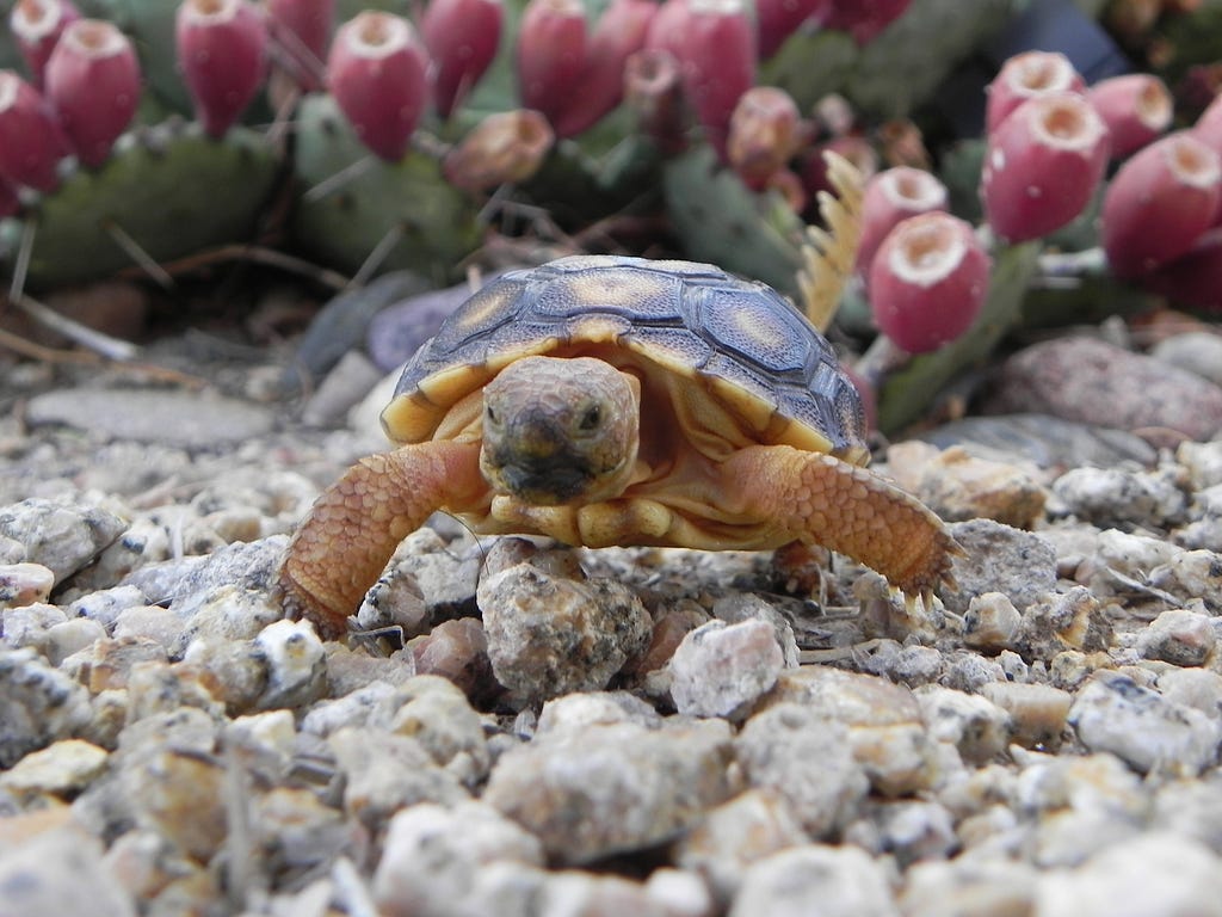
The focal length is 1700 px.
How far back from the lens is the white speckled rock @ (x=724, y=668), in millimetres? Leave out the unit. 177
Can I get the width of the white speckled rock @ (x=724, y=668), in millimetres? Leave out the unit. 12
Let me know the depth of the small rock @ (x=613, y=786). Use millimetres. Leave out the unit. 151
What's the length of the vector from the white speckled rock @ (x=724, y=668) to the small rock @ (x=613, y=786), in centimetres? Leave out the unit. 2.9
